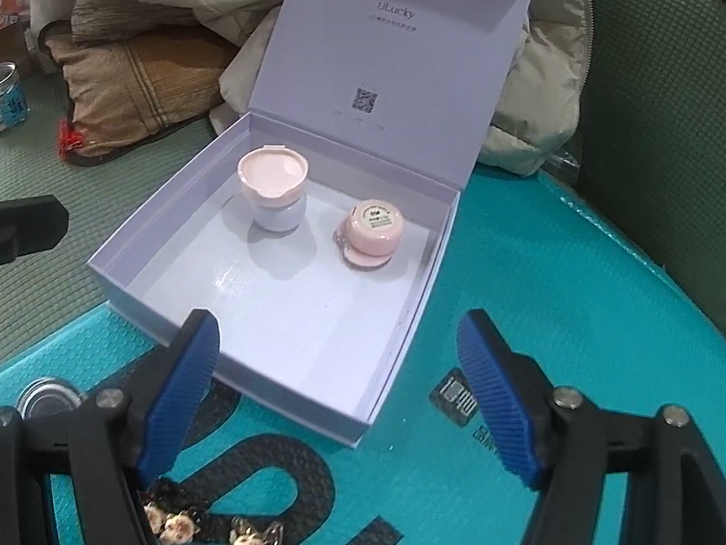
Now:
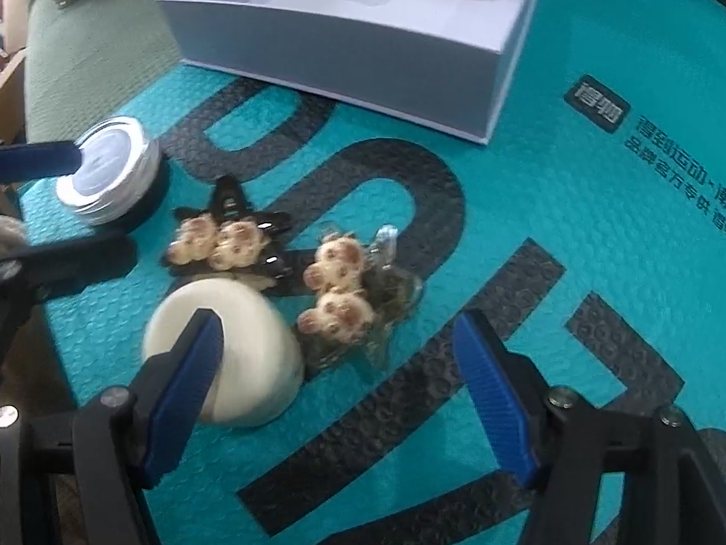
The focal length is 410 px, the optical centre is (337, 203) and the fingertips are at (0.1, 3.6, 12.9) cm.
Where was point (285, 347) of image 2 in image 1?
out of view
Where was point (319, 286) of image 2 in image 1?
out of view
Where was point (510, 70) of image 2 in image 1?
[390, 379]
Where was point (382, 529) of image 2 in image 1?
out of view
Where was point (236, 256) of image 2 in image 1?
[179, 540]
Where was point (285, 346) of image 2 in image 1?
out of view
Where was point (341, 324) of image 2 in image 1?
out of view
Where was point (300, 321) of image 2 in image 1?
out of view
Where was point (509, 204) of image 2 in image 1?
[367, 490]
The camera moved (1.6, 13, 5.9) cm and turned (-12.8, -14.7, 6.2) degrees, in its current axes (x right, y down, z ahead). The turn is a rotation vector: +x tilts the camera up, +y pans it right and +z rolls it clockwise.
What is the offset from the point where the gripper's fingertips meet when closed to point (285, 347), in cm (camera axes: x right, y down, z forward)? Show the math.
Match in image 1: out of view, so can't triangulate
Estimated depth ≈ 13.2 cm
Right of the camera ≈ -1.8 cm
Down from the camera ≈ 4.9 cm
Offset = (right, down, depth) − fingertips = (-1.8, 4.9, 13.2) − (0.1, 3.6, 12.9) = (-1.9, 1.3, 0.3) cm
Between the fingers? maybe
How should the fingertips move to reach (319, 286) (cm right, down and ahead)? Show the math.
Match in image 1: out of view, so can't triangulate
Estimated depth ≈ 14.1 cm
Right of the camera = (x − centre x) × depth / focal length = (319 − 337) × 14.1 / 410 = -0.6 cm
Down from the camera = (y − centre y) × depth / focal length = (286 − 203) × 14.1 / 410 = 2.9 cm
Offset = (right, down, depth) − fingertips = (-0.6, 2.9, 14.1) − (0.1, 3.6, 12.9) = (-0.7, -0.7, 1.2) cm
Between the fingers? maybe
